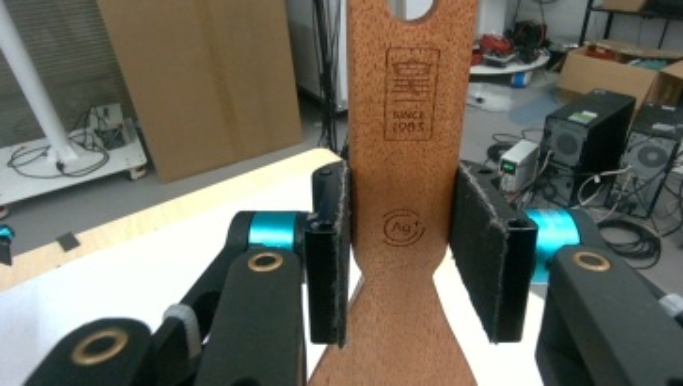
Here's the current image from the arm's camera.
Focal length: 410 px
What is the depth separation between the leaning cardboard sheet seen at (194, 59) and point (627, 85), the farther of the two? 0.28 meters.
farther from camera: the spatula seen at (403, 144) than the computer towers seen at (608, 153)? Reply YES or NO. NO.
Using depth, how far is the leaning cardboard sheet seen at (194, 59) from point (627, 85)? 2.17 meters.
